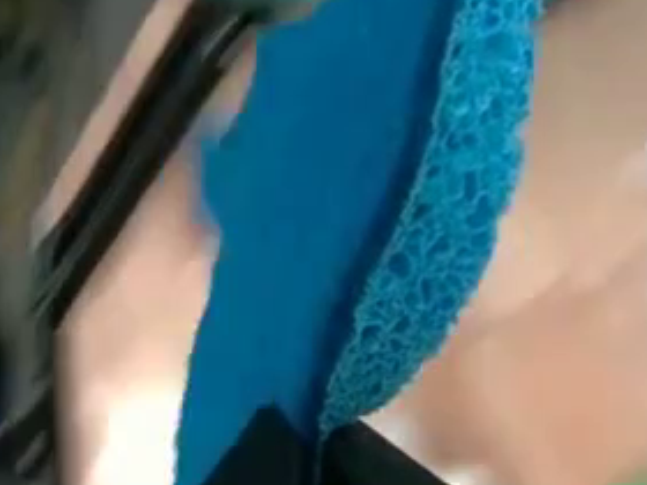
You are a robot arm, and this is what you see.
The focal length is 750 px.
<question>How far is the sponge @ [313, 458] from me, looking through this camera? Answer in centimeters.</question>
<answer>8.8 centimeters.</answer>
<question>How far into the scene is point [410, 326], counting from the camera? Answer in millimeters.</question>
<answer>97 millimeters.</answer>
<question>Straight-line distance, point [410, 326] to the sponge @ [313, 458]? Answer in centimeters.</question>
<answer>2.1 centimeters.</answer>
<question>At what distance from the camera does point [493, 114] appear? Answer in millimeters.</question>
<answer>92 millimeters.</answer>
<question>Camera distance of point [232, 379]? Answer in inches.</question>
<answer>4.8 inches.</answer>
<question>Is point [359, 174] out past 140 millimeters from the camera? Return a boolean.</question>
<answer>False</answer>
